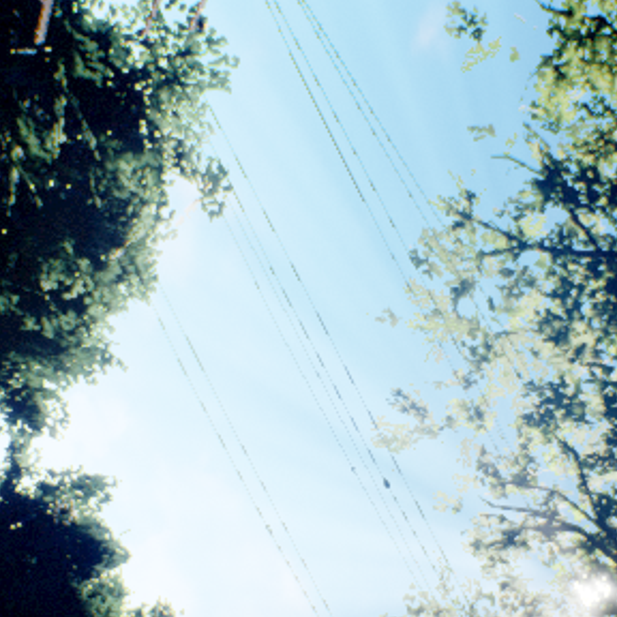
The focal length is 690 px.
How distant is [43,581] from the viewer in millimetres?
49053

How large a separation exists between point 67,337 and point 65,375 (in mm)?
3180

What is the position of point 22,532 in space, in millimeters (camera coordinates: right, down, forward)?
(-21759, 17378, 51276)

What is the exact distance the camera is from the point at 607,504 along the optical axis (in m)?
12.0

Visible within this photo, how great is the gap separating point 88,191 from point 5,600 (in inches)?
1199

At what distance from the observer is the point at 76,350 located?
4827 centimetres

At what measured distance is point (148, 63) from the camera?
38488mm

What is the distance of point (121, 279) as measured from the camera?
1856 inches

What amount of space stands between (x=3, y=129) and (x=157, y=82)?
856 centimetres

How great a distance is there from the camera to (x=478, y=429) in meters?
13.6

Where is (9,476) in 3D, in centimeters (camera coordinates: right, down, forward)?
(-2341, 1361, 5369)

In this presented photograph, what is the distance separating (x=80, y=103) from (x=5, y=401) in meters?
23.7

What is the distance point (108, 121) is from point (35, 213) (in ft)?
25.2

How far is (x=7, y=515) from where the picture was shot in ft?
183

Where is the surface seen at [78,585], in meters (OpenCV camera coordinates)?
(-16.73, 20.39, 47.98)

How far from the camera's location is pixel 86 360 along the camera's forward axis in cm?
4902

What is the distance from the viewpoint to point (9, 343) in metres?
46.5
